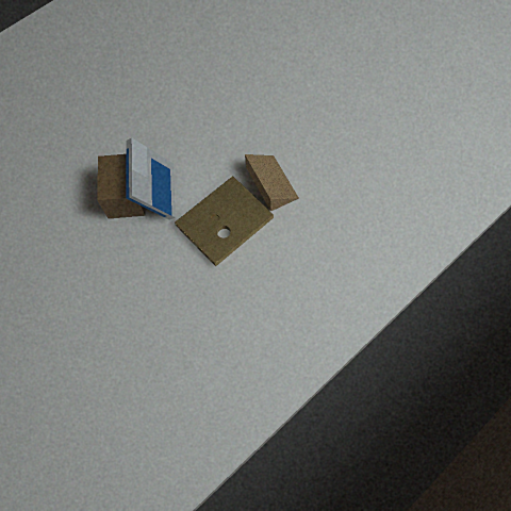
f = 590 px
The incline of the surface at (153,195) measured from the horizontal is 59 deg.
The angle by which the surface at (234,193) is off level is 0 deg.
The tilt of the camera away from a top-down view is 23 deg.
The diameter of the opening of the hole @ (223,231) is 1.8 cm.
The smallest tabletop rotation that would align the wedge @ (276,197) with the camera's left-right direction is 64 deg.
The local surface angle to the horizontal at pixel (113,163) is 0 deg.
